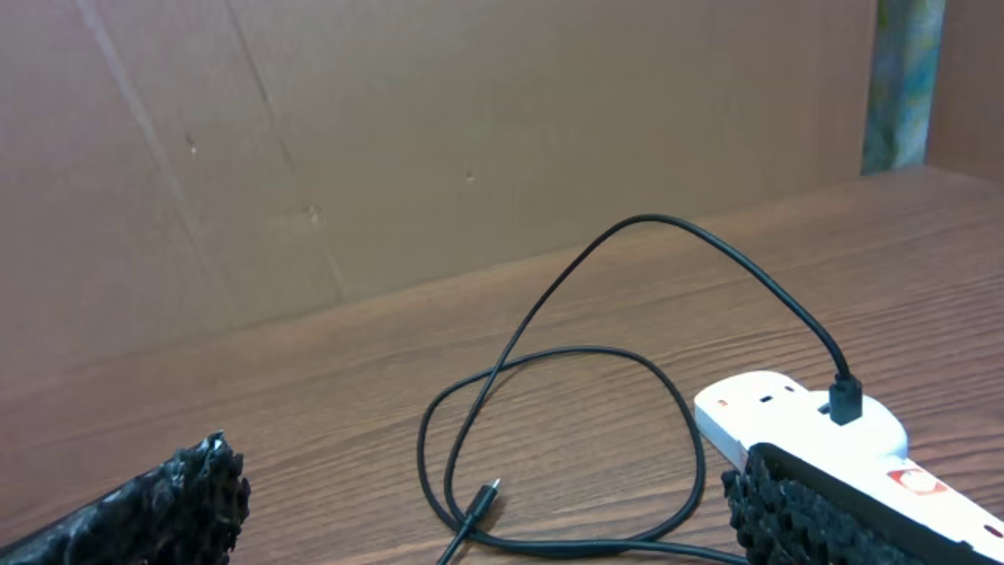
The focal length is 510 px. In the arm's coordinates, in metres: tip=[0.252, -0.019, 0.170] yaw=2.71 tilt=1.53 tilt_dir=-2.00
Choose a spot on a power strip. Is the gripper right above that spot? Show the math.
Power strip: pixel (866, 468)
Going straight down, the gripper lands: below the image
Gap right in the image ≈ 0.139 m
Gap up in the image ≈ 0.096 m
Image right, in the arm's axes = (cos(yaw), sin(yaw)) = (cos(2.71), sin(2.71)) = (-0.908, 0.418)
Image up, in the arm's axes = (-sin(yaw), cos(yaw)) = (-0.418, -0.908)
Move = gap right × image right + gap up × image up = 0.139 × (-0.908, 0.418) + 0.096 × (-0.418, -0.908) = (-0.166, -0.029) m
Goal = tip + move = (0.252, -0.019) + (-0.166, -0.029) = (0.086, -0.048) m
Length of the move = √((-0.166)² + (-0.029)²) = 0.169 m
Lined up (within 0.02 m)? 0.169 ≥ 0.02, so no
